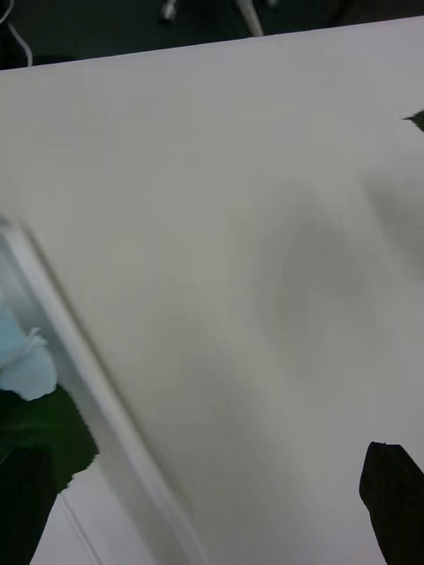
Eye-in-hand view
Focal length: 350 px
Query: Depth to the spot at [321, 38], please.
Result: The spot at [321, 38] sits about 58.0 cm away.
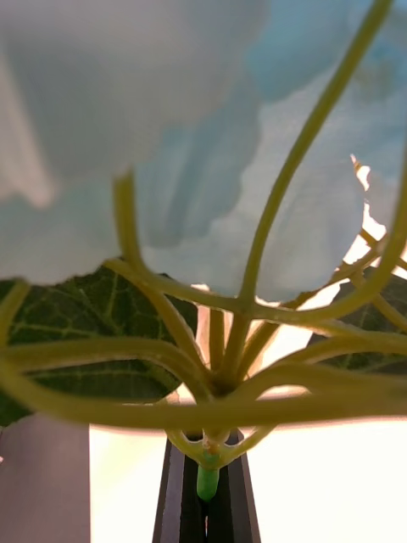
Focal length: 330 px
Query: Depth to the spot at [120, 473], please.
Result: The spot at [120, 473] sits about 48.7 cm away.
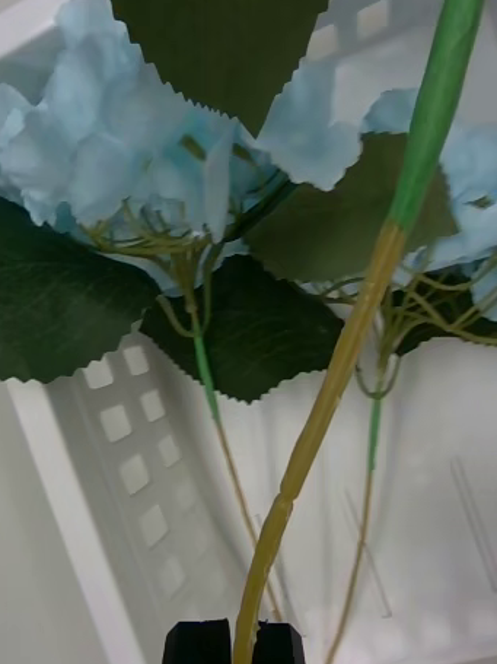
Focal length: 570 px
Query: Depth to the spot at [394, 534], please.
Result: The spot at [394, 534] sits about 30.3 cm away.
